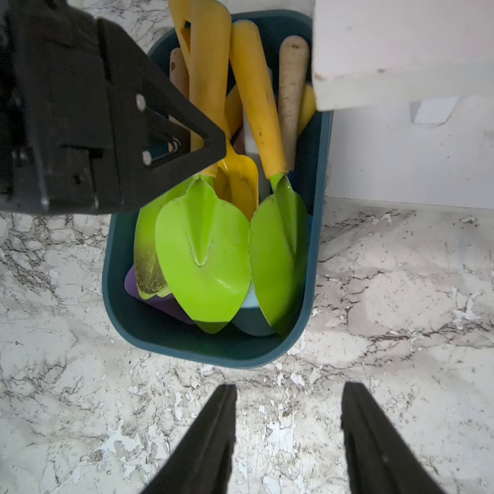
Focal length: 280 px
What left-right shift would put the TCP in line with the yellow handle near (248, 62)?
In the left-right direction, the yellow handle near (248, 62) is displaced from the claw by 0.9in to the left.
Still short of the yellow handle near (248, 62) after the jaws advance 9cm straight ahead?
Yep.
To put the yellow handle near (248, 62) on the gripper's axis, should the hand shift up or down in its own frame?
For pointing at the yellow handle near (248, 62), the required vertical shift in gripper coordinates is up.
